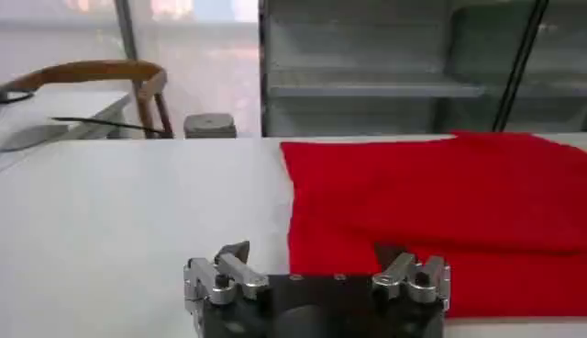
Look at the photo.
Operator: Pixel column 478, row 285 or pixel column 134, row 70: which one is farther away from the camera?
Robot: Looks like pixel column 134, row 70.
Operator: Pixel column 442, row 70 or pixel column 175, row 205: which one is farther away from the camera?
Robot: Looks like pixel column 442, row 70.
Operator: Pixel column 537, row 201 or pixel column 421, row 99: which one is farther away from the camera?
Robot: Looks like pixel column 421, row 99.
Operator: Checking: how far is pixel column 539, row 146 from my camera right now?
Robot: Maybe 50.6 centimeters.
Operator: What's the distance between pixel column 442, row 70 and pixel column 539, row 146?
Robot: approx 118.3 centimeters
